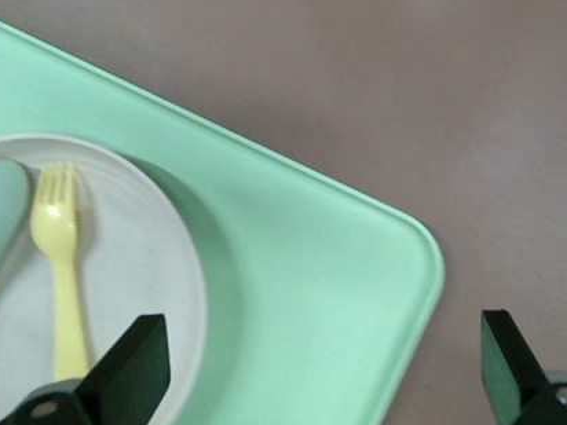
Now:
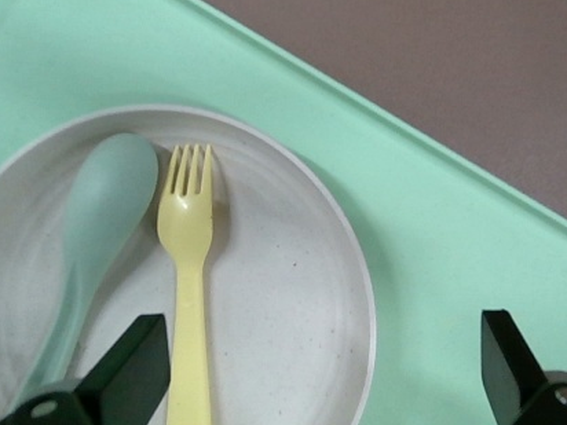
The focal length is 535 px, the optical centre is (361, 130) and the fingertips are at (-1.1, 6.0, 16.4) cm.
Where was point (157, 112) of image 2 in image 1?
[23, 140]
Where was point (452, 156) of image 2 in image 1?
[264, 151]
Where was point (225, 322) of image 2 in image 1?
[97, 304]
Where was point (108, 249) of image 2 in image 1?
out of view
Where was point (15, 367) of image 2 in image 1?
out of view
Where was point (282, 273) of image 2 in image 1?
[139, 259]
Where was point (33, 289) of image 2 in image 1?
out of view
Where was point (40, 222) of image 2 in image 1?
out of view
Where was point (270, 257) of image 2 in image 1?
[129, 247]
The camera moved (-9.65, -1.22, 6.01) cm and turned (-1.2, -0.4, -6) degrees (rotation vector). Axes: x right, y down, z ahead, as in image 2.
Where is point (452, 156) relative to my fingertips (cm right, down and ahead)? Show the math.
In image 1: (264, 151)
Lens distortion: small
Without the rotation = (264, 151) rotated by (1.2, 0.4, 6) degrees = (267, 130)
Disparity in x = 267 - 452 = -185 px
Pixels from centre = 267 - 361 = -94 px
Depth = (focal length * move right - pixels from centre * move ahead) / disparity = (535 * (-9.65) - (-94) * 6.01) / (-185) = (-5162.75 - (-564.94)) / (-185) = -4597.81 / (-185) = 24.9 cm
Right of the camera = (x - centre x) * depth / focal length = (452 - 361) * 24.9 / 535 = 4.2 cm
Down from the camera = (y - centre y) * depth / focal length = (156 - 130) * 24.9 / 535 = 1.2 cm
From the fingertips = (right, down, depth) - fingertips = (4.2, 1.2, 24.9) - (-1.1, 6.0, 16.4) = (5.3, -4.8, 8.5) cm
Between the fingers? no
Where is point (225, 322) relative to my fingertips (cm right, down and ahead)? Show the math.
In image 1: (97, 304)
Lens distortion: small
Without the rotation = (97, 304) rotated by (1.2, 0.4, 6) degrees = (87, 263)
Disparity in x = 87 - 225 = -138 px
Pixels from centre = 87 - 361 = -274 px
Depth = (focal length * move right - pixels from centre * move ahead) / disparity = (535 * (-9.65) - (-274) * 6.01) / (-138) = (-5162.75 - (-1646.74)) / (-138) = -3516.01 / (-138) = 25.5 cm
Right of the camera = (x - centre x) * depth / focal length = (225 - 361) * 25.5 / 535 = -6.5 cm
Down from the camera = (y - centre y) * depth / focal length = (322 - 130) * 25.5 / 535 = 9.2 cm
From the fingertips = (right, down, depth) - fingertips = (-6.5, 9.2, 25.5) - (-1.1, 6.0, 16.4) = (-5.4, 3.2, 9.1) cm
Between the fingers? no
